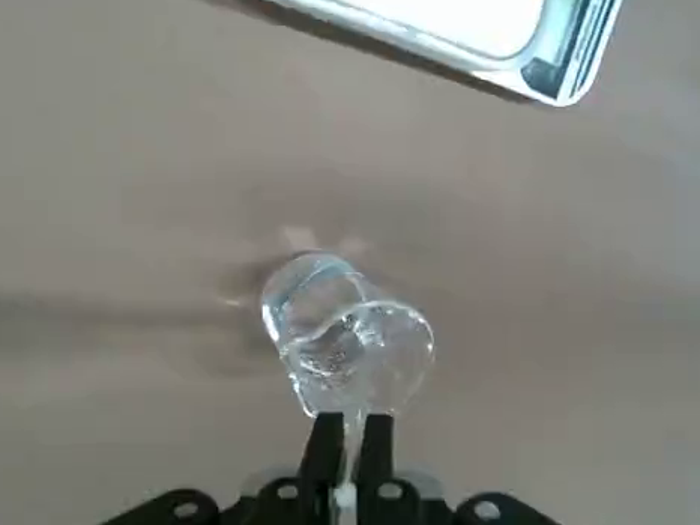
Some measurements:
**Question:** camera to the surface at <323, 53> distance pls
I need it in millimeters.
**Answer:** Roughly 256 mm from the viewpoint.

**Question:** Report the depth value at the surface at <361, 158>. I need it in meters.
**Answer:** About 0.278 m from the camera.

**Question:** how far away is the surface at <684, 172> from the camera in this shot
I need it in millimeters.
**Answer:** The surface at <684, 172> sits about 366 mm away.

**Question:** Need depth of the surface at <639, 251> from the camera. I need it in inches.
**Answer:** 14.7 in or so.

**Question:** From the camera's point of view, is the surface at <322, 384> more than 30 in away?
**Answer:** No.

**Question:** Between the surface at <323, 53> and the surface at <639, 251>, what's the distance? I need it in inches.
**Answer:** That's roughly 9.8 in.

